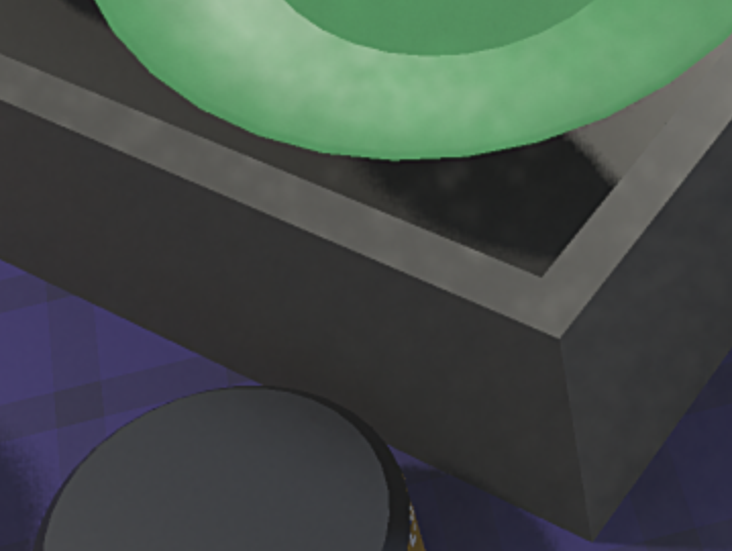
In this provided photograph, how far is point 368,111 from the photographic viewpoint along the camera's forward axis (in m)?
0.478

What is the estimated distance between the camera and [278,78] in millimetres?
490

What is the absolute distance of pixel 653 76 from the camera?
1.507ft

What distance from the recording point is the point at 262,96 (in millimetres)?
482
